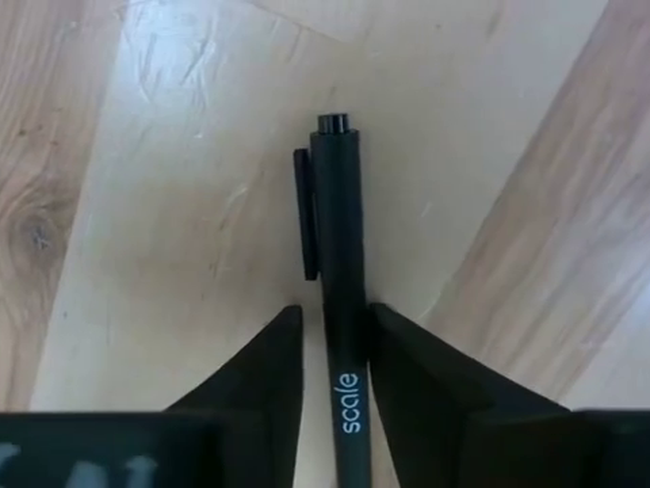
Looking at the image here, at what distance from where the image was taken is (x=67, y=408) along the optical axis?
0.115 meters

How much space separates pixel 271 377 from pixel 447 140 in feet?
0.210

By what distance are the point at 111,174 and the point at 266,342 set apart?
5.2 cm

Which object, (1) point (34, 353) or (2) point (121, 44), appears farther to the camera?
(1) point (34, 353)

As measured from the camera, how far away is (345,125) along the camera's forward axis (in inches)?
3.64

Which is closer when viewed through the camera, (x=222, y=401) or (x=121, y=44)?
(x=222, y=401)

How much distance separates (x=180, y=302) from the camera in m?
0.107

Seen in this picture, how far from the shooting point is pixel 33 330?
0.106 meters

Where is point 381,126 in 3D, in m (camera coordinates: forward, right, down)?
(0.097, 0.012, -0.025)

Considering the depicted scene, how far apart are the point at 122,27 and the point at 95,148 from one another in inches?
1.01

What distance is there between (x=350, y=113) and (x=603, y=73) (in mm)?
54

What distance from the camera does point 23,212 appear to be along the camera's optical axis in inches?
3.78

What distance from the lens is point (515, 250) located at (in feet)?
0.359

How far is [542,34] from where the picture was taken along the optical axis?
0.305ft

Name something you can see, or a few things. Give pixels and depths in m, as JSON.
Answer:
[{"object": "black pen", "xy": [337, 204], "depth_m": 0.094}]

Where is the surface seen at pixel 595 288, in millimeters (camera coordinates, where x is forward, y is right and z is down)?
(115, 68, 11)

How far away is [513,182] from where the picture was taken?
0.103 meters
